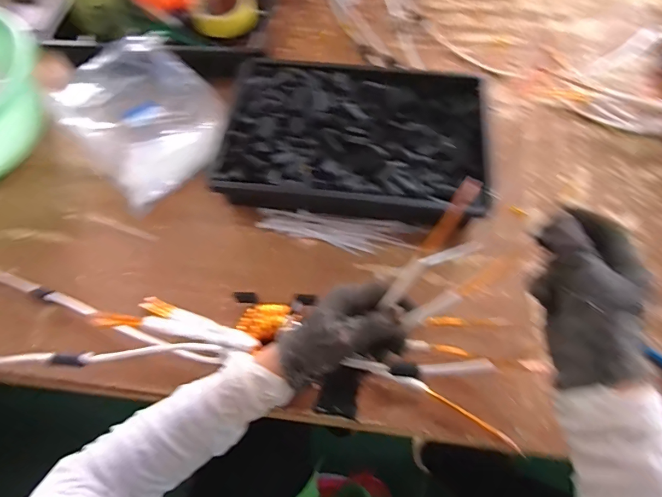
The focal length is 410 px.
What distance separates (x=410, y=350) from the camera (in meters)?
0.469

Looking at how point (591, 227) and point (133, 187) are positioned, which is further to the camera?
point (133, 187)

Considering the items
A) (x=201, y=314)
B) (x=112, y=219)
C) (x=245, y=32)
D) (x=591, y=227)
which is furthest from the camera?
(x=245, y=32)

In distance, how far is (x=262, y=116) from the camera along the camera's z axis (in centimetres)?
58.3

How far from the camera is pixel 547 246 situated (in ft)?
1.057

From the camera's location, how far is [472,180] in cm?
55.2

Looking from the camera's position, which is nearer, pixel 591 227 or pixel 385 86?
pixel 591 227

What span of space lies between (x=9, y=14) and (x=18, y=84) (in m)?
0.296

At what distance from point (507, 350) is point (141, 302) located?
17.51 inches

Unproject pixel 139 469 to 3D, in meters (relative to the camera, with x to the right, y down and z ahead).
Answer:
(-0.165, 0.190, 0.357)

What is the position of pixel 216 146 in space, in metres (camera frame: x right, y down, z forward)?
(-0.164, -0.145, 0.593)

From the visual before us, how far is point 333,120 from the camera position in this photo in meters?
0.600

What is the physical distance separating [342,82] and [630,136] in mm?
439

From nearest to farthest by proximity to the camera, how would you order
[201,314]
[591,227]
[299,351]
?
[591,227] < [299,351] < [201,314]

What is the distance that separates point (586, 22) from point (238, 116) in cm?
65.4

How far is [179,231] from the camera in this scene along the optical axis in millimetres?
573

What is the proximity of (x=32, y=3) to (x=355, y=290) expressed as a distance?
33.47 inches

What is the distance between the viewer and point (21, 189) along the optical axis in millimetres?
623

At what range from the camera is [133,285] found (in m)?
0.533

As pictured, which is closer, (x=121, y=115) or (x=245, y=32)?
(x=121, y=115)

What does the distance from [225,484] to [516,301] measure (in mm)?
465

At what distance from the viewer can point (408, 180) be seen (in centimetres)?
56.2

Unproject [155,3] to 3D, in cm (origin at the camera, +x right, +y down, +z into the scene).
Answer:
(-31.5, -43.8, 74.1)
